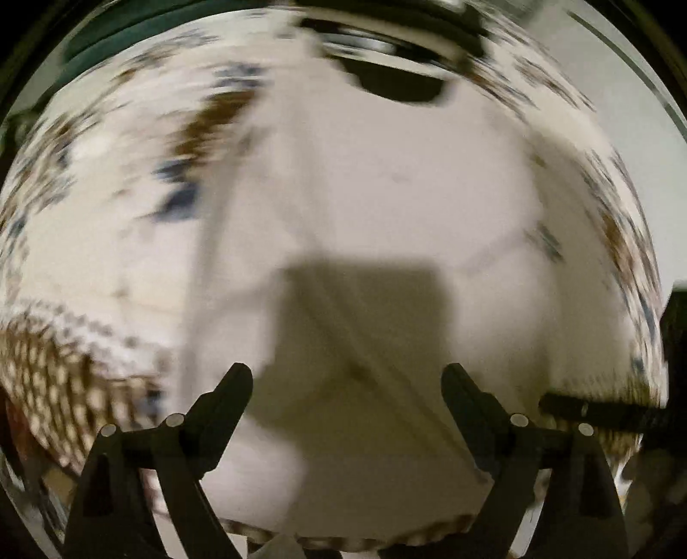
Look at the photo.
viewer distance to the spot at pixel (x=366, y=78):
23.7 centimeters
estimated 3D distance, the spot at pixel (x=203, y=86) to the spot at pixel (x=529, y=310):
43.8 centimeters
white garment position in the image:
(x=365, y=207)
